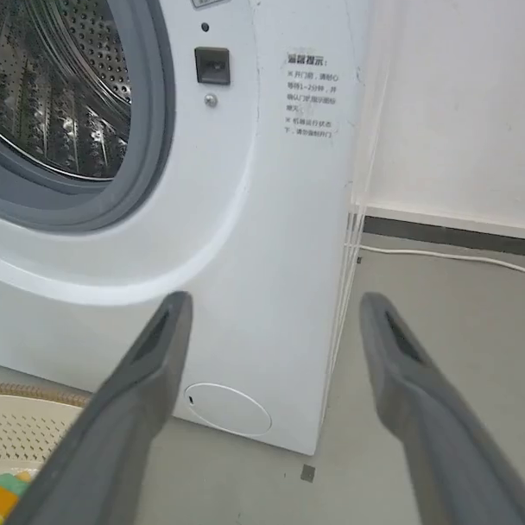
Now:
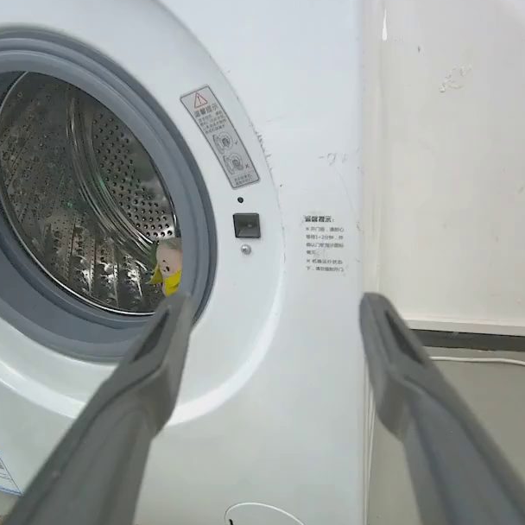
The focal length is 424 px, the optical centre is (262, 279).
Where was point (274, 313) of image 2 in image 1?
[242, 186]
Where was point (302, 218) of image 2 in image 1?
[285, 58]
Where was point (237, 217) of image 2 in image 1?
[200, 52]
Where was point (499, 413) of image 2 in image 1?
[474, 312]
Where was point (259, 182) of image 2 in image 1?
[230, 0]
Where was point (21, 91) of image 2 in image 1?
out of view
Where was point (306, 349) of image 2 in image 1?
[277, 232]
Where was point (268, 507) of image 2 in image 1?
[229, 389]
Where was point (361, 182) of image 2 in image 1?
[369, 8]
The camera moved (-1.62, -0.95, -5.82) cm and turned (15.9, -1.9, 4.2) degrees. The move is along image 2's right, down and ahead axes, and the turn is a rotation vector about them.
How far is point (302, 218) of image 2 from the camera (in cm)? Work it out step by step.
Same point in image 1: (285, 58)
Lens distortion: small
Corrected for the turn = (285, 58) rotated by (-15.9, 1.9, -4.2) degrees = (286, 190)
Shift in y = 190 - 218 = -28 px
Pixels from centre = 190 - 279 = -89 px
Depth = (focal length * move down - pixels from centre * move ahead) / shift = (424 * (-0.95) - (-89) * (-5.82)) / (-28) = (-402.8 - 517.98) / (-28) = -920.78 / (-28) = 32.9 cm
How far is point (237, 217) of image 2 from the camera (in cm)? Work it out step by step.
Same point in image 1: (200, 52)
Lens distortion: small
Corrected for the turn = (200, 52) rotated by (-15.9, 1.9, -4.2) degrees = (209, 191)
Shift in x = 209 - 237 = -28 px
Pixels from centre = 209 - 262 = -53 px
Depth = (focal length * move right - pixels from centre * move ahead) / shift = (424 * (-1.62) - (-53) * (-5.82)) / (-28) = (-686.88 - 308.46) / (-28) = -995.34 / (-28) = 35.5 cm
